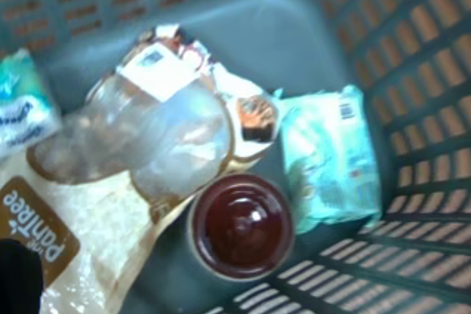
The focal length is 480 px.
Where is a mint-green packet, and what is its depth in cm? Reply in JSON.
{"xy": [15, 113], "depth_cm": 31.9}
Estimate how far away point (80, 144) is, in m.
0.330
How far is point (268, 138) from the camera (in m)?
0.350
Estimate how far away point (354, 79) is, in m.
0.423
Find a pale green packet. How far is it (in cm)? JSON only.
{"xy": [335, 187], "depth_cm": 37.0}
